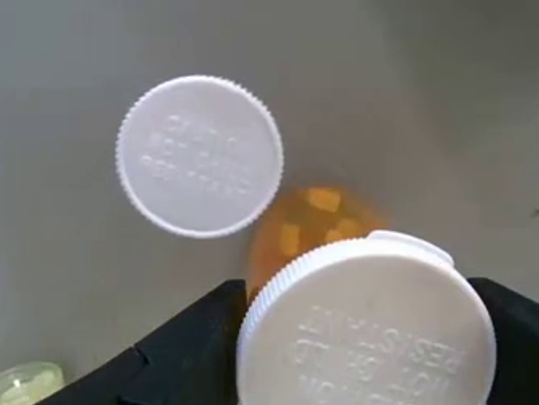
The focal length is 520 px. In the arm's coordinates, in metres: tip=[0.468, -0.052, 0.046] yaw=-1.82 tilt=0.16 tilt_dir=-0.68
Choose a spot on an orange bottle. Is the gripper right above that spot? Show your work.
Orange bottle: at (362, 353)
Going straight down, the gripper lands at: (371, 311)
Gap right in the picture ≈ -0.005 m
Gap up in the picture ≈ 0.003 m
Picture right, in the arm's axes = (cos(yaw), sin(yaw)) = (cos(-1.82), sin(-1.82)) = (-0.247, -0.969)
Picture up, in the arm's axes = (-sin(yaw), cos(yaw)) = (0.969, -0.247)
Move = gap right × picture right + gap up × picture up = -0.005 × (-0.247, -0.969) + 0.003 × (0.969, -0.247) = (0.004, 0.004) m
Goal = tip + move = (0.468, -0.052) + (0.004, 0.004) = (0.472, -0.048) m
Length of the move = √(0.004² + 0.004²) = 0.006 m
Lined up (within 0.02 m)? 0.006 < 0.02, so yes
